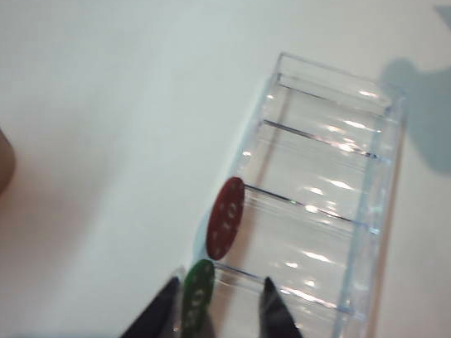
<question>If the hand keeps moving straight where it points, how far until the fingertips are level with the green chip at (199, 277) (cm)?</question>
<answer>4.1 cm</answer>
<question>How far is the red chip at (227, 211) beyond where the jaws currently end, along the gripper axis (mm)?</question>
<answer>66 mm</answer>
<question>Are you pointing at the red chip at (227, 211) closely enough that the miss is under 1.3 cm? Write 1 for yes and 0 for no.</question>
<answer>0</answer>
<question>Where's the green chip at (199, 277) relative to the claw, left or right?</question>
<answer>Left</answer>
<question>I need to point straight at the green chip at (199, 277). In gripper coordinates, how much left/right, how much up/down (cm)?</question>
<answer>Left 1.4 cm, down 4.1 cm</answer>
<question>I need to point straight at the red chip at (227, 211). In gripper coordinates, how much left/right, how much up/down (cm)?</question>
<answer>Left 0.5 cm, down 2.9 cm</answer>
